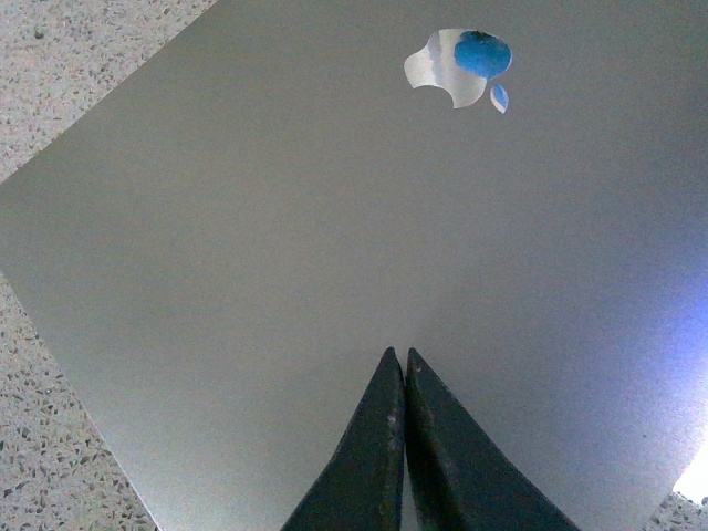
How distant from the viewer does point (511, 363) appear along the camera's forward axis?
0.333 ft

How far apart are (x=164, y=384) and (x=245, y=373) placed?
0.074 feet

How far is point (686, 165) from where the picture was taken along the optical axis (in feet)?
0.366

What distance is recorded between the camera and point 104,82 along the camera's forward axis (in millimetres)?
187

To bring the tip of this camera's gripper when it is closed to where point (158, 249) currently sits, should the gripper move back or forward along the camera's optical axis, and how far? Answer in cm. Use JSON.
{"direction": "forward", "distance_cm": 2.2}

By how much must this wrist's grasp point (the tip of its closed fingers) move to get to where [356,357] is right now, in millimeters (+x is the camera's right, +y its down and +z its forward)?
(-8, -1, 6)

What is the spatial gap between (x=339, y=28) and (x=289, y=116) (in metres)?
0.036

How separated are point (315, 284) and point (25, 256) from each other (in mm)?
93

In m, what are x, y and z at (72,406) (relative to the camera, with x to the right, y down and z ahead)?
(-0.090, 0.043, 0.140)

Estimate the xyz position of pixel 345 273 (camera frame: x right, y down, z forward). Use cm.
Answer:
(-0.2, 0.0, 11.4)

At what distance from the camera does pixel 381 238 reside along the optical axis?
0.377ft

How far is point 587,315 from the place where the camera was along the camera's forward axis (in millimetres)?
102

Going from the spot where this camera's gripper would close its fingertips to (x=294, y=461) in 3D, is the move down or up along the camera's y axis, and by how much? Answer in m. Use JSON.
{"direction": "down", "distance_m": 0.022}

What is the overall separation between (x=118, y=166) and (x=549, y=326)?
135 mm

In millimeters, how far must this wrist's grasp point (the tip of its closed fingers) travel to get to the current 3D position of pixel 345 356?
13

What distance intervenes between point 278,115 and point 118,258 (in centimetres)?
6.2

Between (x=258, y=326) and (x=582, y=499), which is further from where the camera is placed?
(x=258, y=326)

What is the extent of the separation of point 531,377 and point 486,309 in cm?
1.8

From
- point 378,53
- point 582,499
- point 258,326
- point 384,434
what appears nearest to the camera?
point 384,434

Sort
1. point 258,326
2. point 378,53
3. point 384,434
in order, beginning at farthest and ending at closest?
point 378,53 > point 258,326 > point 384,434

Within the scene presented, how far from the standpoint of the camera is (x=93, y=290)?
12.6 centimetres

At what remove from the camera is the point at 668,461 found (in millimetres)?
92

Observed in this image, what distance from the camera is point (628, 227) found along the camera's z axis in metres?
0.107

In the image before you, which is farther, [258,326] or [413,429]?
[258,326]

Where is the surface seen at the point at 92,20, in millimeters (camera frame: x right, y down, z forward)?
(-118, -114, 197)

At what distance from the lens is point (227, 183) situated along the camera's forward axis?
127 mm

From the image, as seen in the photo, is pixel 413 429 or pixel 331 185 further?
pixel 331 185
